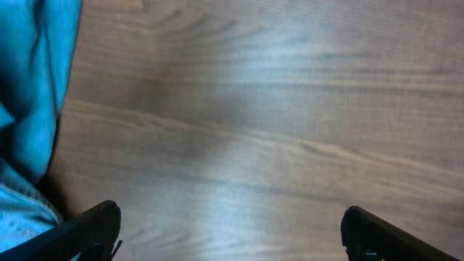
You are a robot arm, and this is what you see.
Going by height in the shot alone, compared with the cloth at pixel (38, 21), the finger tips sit lower.
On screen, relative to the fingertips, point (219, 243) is lower.
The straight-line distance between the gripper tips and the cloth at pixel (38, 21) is 273 mm.
